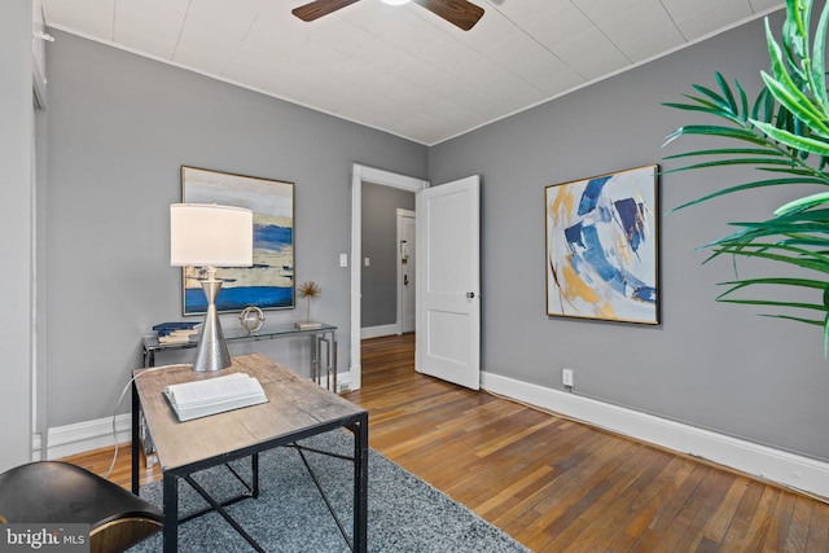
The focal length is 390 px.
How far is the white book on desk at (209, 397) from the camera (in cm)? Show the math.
Endpoints: (170, 404), (261, 384)
True size: about 31.7 cm
Size in pixels = sqrt((261 - 170)^2 + (404 - 384)^2) = 93 px
Depth = focal length * true size / size in pixels = 390 * 31.7 / 93 = 132.9 cm
